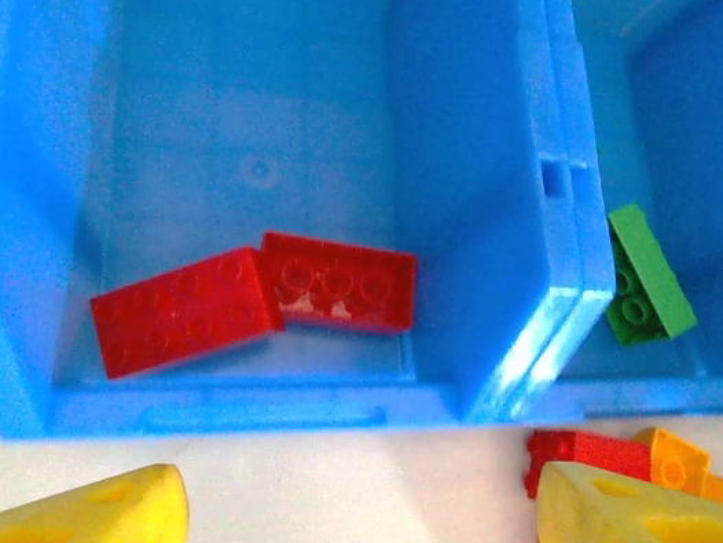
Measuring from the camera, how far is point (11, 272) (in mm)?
130

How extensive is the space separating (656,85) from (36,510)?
0.347 meters

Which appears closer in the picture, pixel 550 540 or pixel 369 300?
pixel 550 540

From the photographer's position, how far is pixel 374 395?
0.584ft

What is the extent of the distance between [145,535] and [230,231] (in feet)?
0.549

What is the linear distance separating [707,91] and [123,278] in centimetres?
29.7

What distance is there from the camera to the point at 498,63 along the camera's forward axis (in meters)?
0.173

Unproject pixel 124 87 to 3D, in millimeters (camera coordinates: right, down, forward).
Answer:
(-103, -80, 235)

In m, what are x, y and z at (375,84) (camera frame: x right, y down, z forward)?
(0.007, -0.092, 0.271)

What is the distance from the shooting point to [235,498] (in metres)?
0.208

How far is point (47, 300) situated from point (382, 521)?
15.4cm

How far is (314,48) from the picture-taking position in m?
0.267

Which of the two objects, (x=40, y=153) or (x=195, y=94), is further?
(x=195, y=94)

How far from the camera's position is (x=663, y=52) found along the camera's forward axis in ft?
1.007

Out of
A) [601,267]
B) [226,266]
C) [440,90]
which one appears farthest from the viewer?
[440,90]

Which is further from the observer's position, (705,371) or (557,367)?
(705,371)

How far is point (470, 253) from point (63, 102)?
0.139 metres

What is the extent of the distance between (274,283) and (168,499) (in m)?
0.124

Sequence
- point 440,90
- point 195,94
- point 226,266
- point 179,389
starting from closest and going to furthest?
point 179,389 → point 226,266 → point 440,90 → point 195,94

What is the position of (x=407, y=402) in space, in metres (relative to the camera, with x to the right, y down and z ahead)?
(0.015, 0.044, 0.180)

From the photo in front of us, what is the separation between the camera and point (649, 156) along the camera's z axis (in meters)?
0.307

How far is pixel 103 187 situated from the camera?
0.698 feet

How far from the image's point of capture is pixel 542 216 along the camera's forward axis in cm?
14.6
